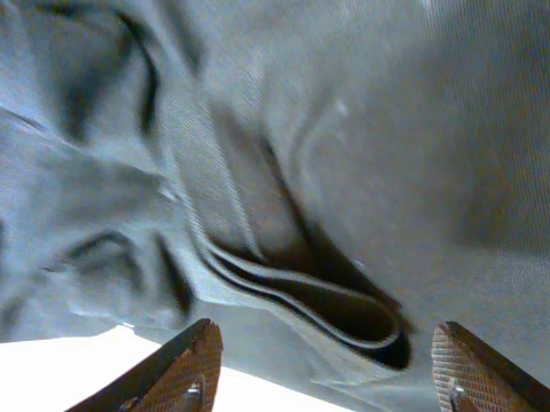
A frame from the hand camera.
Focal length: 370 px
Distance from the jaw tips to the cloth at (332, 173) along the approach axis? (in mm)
Roughly 56 mm.
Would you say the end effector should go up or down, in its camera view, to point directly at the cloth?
Up.
